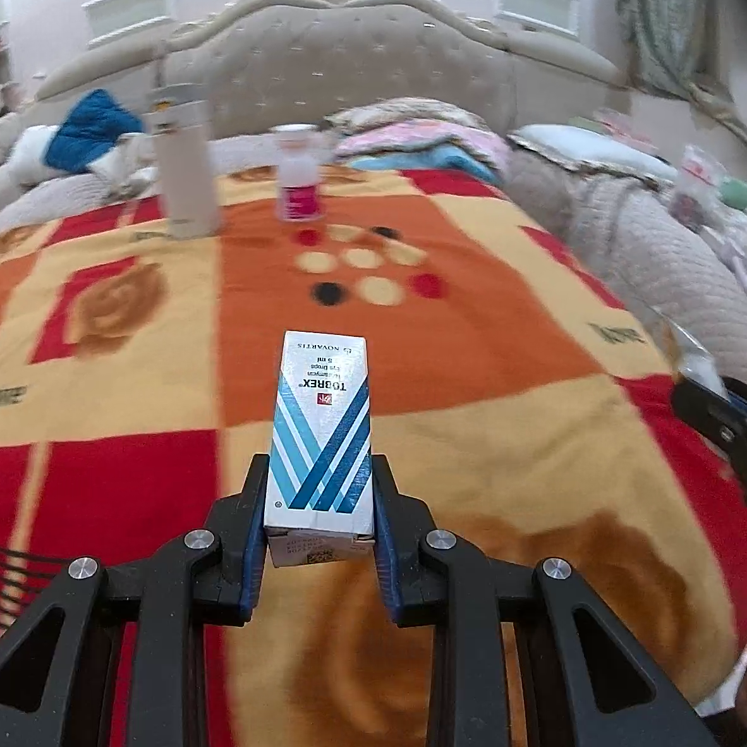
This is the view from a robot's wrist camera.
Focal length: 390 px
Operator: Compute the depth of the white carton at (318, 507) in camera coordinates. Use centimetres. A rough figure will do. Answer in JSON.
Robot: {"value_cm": 9}
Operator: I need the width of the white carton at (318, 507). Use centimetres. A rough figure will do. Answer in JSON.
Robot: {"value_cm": 3}
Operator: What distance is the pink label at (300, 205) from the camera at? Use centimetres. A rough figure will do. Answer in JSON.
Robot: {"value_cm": 39}
